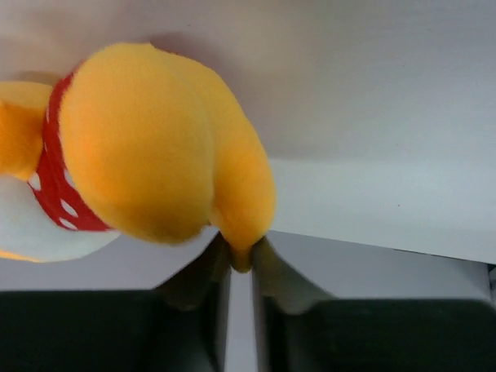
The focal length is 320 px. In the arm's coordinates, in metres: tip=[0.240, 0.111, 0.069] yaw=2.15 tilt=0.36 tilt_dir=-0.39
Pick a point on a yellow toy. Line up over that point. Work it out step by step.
Yellow toy: at (139, 147)
Where the gripper would land: (271, 145)
Gap right in the picture ~ -0.029 m
Gap up in the picture ~ 0.063 m
Picture right, in the arm's axes = (cos(yaw), sin(yaw)) = (cos(2.15), sin(2.15)) = (-0.547, 0.837)
Picture up, in the arm's axes = (-sin(yaw), cos(yaw)) = (-0.837, -0.547)
Move = gap right * picture right + gap up * picture up = -0.029 * (-0.547, 0.837) + 0.063 * (-0.837, -0.547) = (-0.037, -0.059) m
Target = tip + move = (0.240, 0.111) + (-0.037, -0.059) = (0.203, 0.052) m
Length of the move = sqrt((-0.037)**2 + (-0.059)**2) = 0.070 m
Lined up before moving (within 0.02 m)? 0.070 >= 0.02, so no
